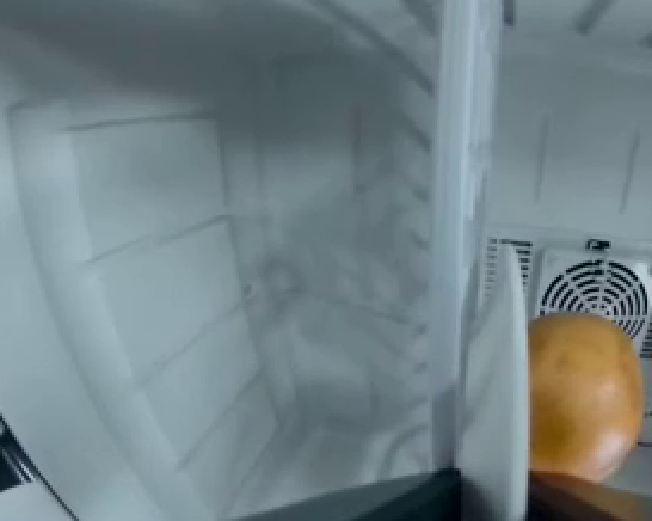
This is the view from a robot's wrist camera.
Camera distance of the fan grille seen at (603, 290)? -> around 19.0 cm
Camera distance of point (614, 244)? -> around 18.5 cm
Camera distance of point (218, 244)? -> around 25.8 cm
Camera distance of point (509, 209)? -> around 21.4 cm
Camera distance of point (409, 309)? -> around 27.3 cm
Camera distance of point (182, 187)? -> around 22.7 cm
